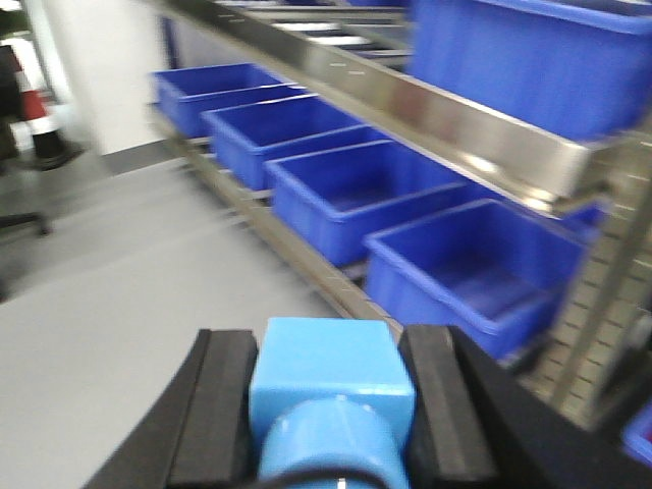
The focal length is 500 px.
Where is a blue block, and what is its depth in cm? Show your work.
Position in the image: (311, 359)
Edges: (252, 382), (411, 383)
Apparent size = sqrt((411 - 252)^2 + (383 - 382)^2) = 159 px
Physical size: about 3.1 cm
Distance from the camera = focal length * physical size / apparent size = 500 * 3.1 / 159 = 9.7 cm
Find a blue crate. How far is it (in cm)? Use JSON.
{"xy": [564, 66], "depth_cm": 61.6}
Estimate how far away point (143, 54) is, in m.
2.194
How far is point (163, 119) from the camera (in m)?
2.007
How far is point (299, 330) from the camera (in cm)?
11.5
